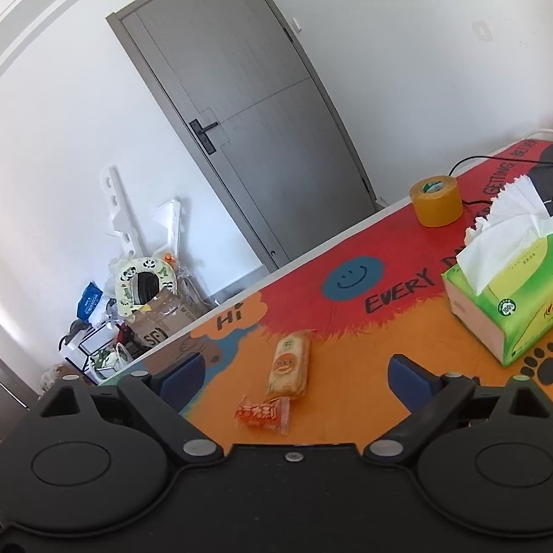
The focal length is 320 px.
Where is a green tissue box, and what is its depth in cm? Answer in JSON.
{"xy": [519, 293], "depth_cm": 20.6}
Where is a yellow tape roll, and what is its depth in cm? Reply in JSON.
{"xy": [435, 200], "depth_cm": 41.0}
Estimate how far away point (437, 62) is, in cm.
66.1
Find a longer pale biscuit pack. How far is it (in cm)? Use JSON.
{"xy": [288, 368], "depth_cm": 33.4}
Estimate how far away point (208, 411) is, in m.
0.372
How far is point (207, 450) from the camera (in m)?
0.056
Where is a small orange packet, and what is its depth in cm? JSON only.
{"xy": [263, 412], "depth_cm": 30.3}
